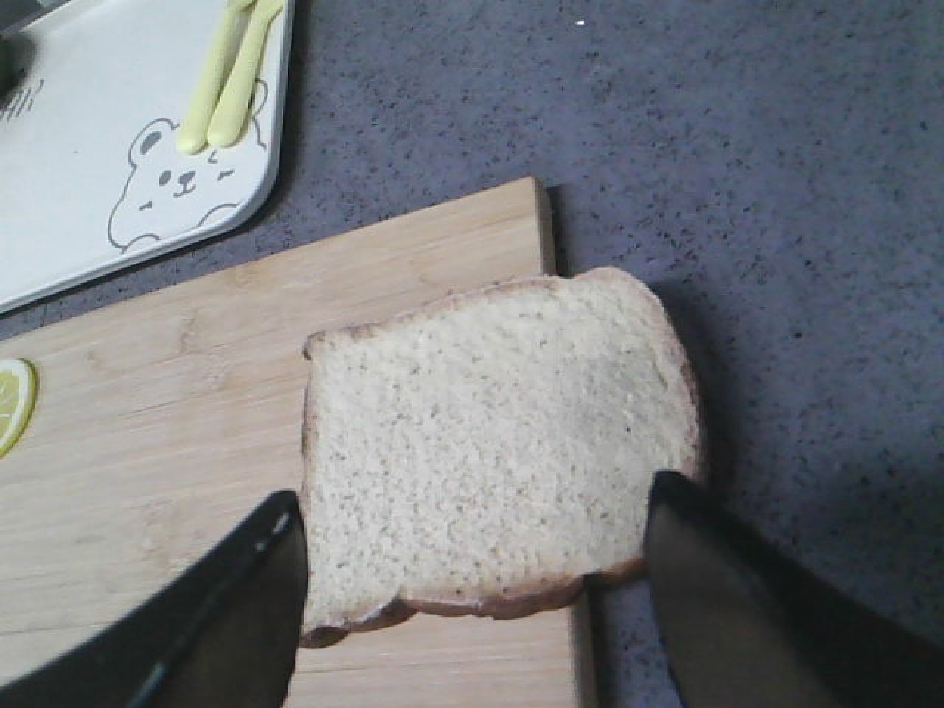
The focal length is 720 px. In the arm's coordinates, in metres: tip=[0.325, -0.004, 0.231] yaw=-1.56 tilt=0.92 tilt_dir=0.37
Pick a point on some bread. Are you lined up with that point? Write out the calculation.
Bread: pixel (493, 428)
Where the gripper would land, going straight down: (671, 620)
Error right in the picture ≈ -0.040 m
Error up in the picture ≈ 0.057 m
Picture right, in the arm's axes = (cos(yaw), sin(yaw)) = (cos(-1.56), sin(-1.56)) = (0.011, -1.000)
Picture up, in the arm's axes = (-sin(yaw), cos(yaw)) = (1.000, 0.011)
Move = error right × picture right + error up × picture up = -0.040 × (0.011, -1.000) + 0.057 × (1.000, 0.011) = (0.057, 0.041) m
New position = tip + move = (0.325, -0.004) + (0.057, 0.041) = (0.382, 0.037) m
Distance to move = √(0.057² + 0.041²) = 0.070 m
Lined up (within 0.02 m)? 0.070 ≥ 0.02, so no
